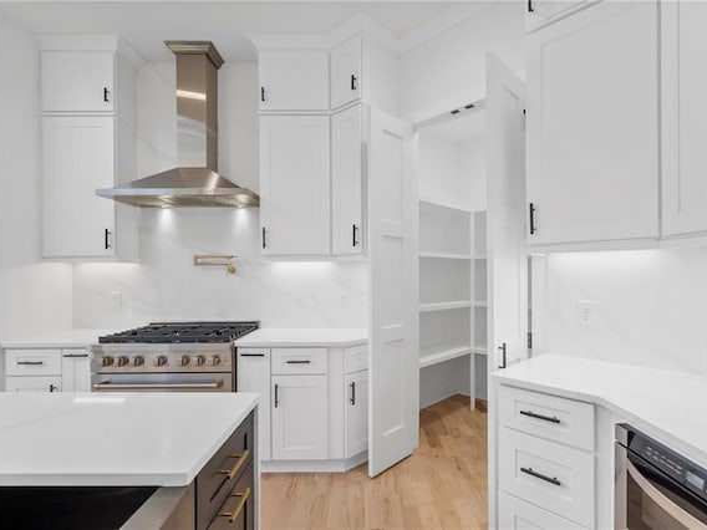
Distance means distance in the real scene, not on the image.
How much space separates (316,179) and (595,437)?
237 cm

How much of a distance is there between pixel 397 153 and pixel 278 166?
0.91 meters

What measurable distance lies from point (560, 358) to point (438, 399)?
240 centimetres

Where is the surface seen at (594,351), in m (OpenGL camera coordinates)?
(1.20, -0.43, -2.03)

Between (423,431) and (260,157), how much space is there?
2596 millimetres

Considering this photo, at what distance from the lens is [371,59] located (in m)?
2.97

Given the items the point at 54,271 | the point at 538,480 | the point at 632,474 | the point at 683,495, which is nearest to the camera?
the point at 683,495

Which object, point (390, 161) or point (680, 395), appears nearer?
point (680, 395)

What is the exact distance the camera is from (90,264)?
354 centimetres

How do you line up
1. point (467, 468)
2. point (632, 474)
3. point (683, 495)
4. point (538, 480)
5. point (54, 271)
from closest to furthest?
point (683, 495) → point (632, 474) → point (538, 480) → point (467, 468) → point (54, 271)

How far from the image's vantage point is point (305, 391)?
2.81 meters

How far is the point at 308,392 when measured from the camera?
2803 millimetres

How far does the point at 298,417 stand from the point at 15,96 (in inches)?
117

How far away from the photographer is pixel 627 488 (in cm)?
132

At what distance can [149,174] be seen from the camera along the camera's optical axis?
141 inches

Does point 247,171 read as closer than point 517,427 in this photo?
No

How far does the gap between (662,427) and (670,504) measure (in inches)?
7.9

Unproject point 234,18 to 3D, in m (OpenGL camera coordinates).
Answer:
(-0.82, 1.71, -2.92)

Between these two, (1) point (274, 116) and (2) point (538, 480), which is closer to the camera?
(2) point (538, 480)

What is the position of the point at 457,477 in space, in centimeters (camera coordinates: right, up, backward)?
(69, -140, -271)

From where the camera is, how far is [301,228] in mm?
3131

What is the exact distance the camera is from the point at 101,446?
1021mm

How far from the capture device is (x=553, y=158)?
1.82 meters
